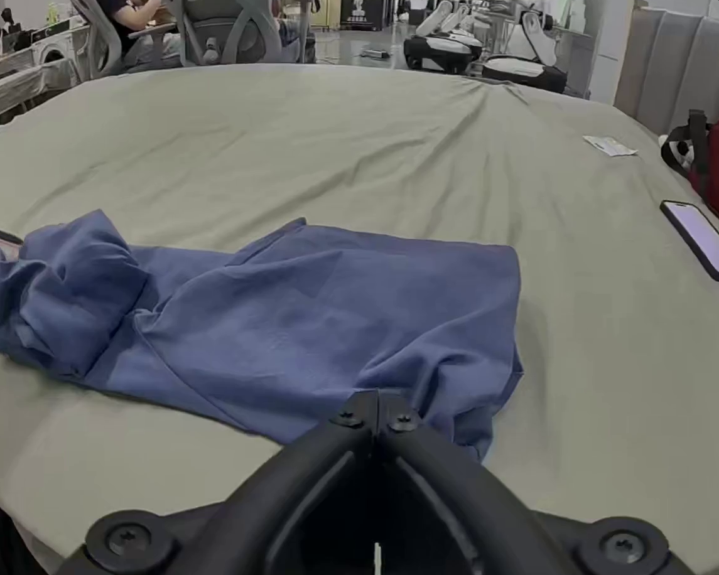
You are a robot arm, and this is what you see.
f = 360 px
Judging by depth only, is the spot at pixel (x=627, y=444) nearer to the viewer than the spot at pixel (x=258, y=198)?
yep
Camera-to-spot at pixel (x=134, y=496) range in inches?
Roughly 5.7 in.
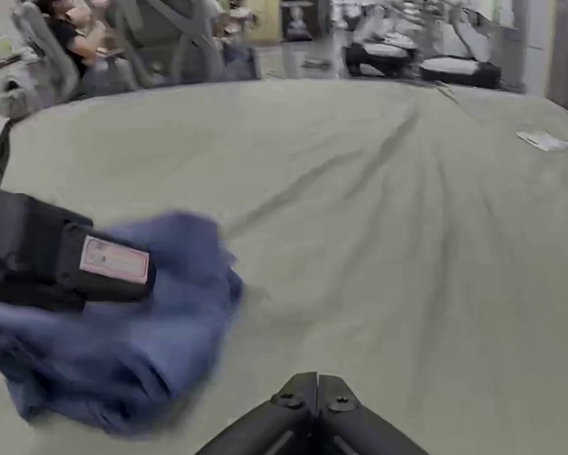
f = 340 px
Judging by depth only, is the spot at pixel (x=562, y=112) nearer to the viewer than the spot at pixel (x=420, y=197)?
nope
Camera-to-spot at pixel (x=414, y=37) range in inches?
Roughly 132.2 in.
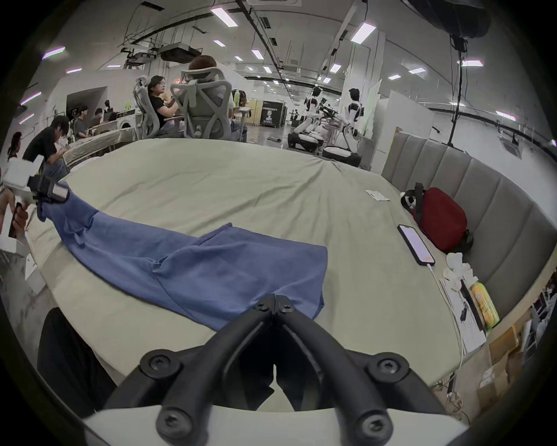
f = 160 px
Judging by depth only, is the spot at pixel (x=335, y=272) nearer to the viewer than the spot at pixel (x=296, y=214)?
yep
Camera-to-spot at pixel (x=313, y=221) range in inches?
Roughly 14.7 in.
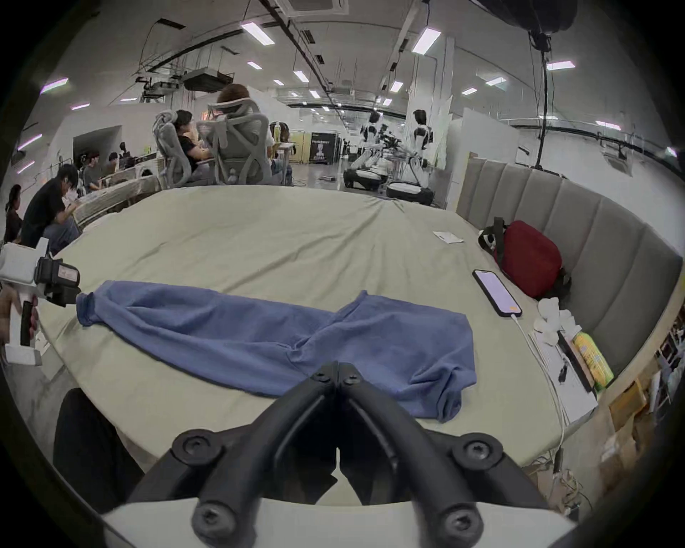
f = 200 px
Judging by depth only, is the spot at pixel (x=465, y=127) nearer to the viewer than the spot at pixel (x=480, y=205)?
nope
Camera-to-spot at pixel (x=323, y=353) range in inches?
Roughly 7.8 in.
